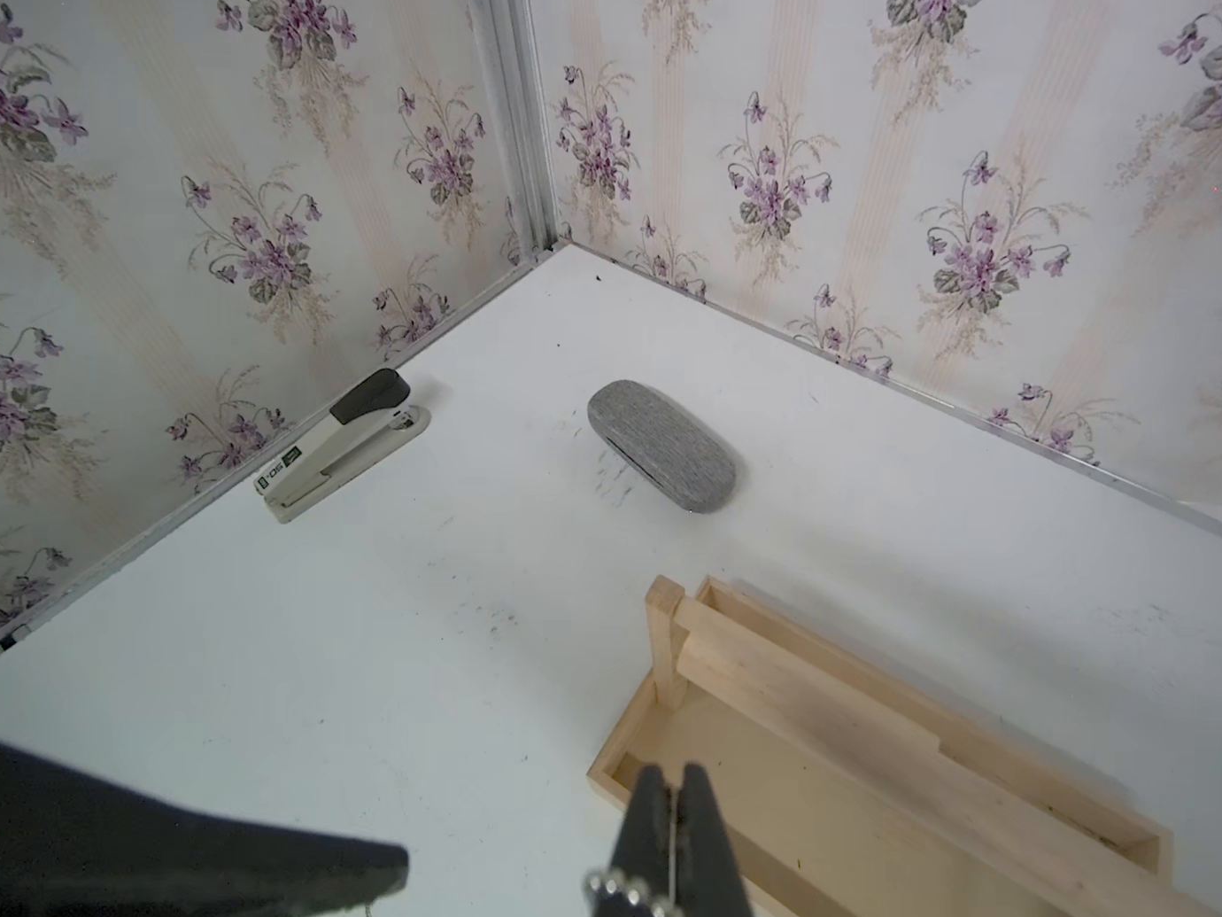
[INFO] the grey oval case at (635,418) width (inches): 2.5
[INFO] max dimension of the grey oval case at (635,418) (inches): 6.2
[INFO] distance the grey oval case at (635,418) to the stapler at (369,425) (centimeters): 24.2
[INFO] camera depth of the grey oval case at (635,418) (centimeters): 54.2
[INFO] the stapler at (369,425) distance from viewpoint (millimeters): 541
